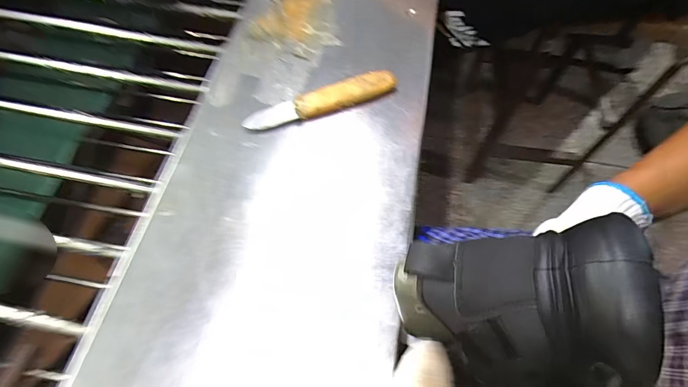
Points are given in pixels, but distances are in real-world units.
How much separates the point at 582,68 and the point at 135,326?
4.984 ft

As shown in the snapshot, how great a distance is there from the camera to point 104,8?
20.46 inches

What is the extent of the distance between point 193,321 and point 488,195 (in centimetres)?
103.2

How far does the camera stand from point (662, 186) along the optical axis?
34.0 cm

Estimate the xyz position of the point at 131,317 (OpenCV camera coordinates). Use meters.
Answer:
(-0.168, 0.098, 0.299)

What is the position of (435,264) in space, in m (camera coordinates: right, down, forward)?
(0.057, 0.044, 0.236)

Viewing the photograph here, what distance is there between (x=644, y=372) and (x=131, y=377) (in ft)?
1.06

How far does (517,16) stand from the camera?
0.67 meters

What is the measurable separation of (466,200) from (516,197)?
159 mm

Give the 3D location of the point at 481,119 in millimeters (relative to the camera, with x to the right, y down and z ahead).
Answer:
(464, -249, 1269)

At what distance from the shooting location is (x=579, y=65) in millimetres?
1299

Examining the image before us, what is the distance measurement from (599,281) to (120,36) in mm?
585

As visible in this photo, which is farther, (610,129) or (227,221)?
(610,129)

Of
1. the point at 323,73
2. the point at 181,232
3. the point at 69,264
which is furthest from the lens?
the point at 69,264

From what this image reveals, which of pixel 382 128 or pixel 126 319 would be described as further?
pixel 382 128

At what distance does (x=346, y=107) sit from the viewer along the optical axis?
39.5 centimetres

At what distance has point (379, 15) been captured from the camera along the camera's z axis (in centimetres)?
48.0

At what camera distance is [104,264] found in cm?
92.1

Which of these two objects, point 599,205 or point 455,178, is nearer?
point 599,205

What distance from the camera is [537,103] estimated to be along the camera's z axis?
4.450ft

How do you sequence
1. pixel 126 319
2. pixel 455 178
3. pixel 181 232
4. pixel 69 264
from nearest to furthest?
1. pixel 126 319
2. pixel 181 232
3. pixel 69 264
4. pixel 455 178

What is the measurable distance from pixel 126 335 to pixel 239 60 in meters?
0.30

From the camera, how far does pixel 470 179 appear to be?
3.898 feet
